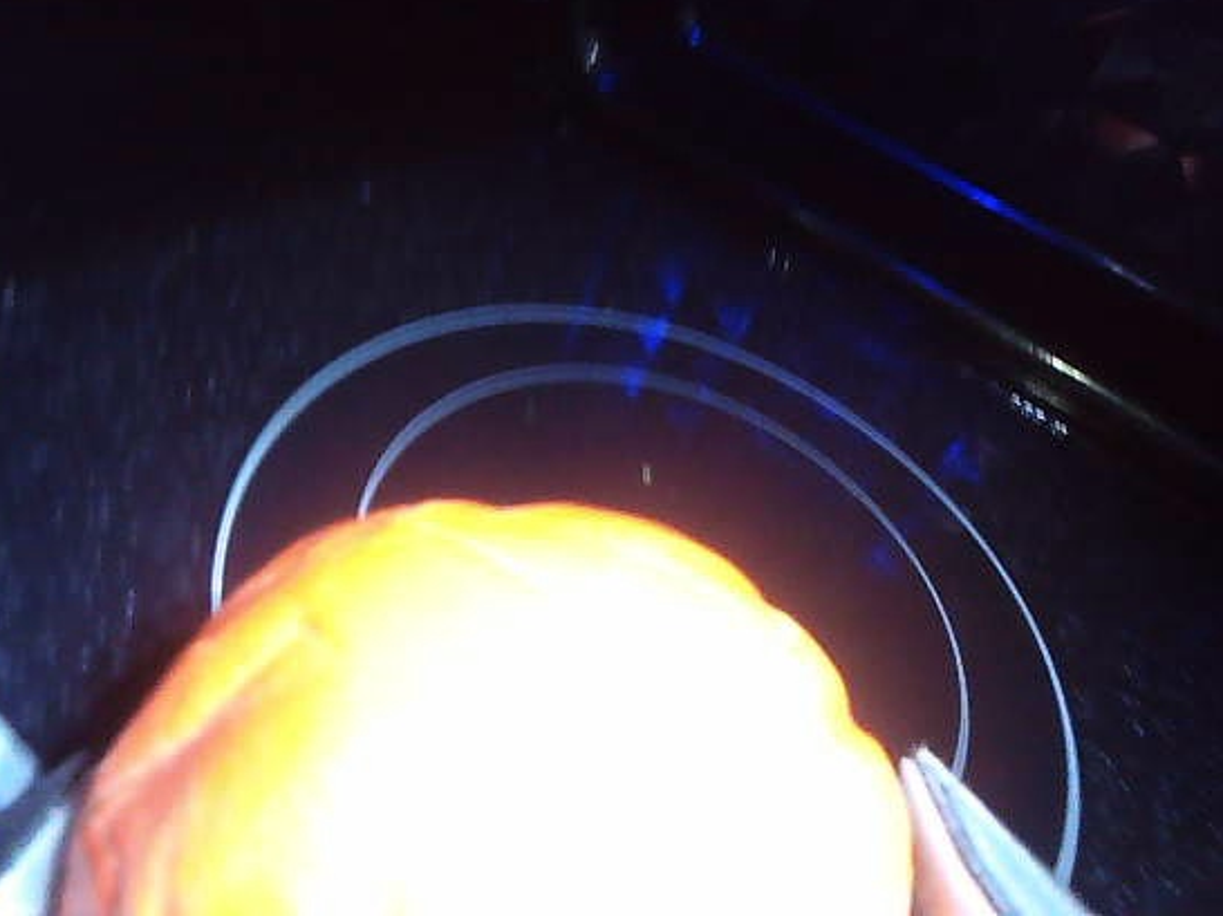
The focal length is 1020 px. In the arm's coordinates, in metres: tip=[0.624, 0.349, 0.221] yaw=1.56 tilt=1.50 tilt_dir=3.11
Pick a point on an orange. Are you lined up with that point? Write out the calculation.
Orange: at (516, 693)
Spot straight below the gripper: (502, 771)
Offset right in the picture ≈ -0.004 m
Offset up in the picture ≈ -0.008 m (measured in the arm's xy plane; from this camera angle, the point appears above the landing spot)
Picture right, in the arm's axes = (cos(yaw), sin(yaw)) = (cos(1.56), sin(1.56)) = (0.011, 1.000)
Picture up, in the arm's axes = (-sin(yaw), cos(yaw)) = (-1.000, 0.011)
Move = offset right * picture right + offset up * picture up = -0.004 * (0.011, 1.000) + (-0.008) * (-1.000, 0.011) = (0.008, -0.004) m
Target = tip + move = (0.624, 0.349) + (0.008, -0.004) = (0.632, 0.345) m
Distance to move = sqrt(0.008^2 + (-0.004)^2) = 0.009 m
Lined up (within 0.02 m)? 0.009 < 0.02, so yes
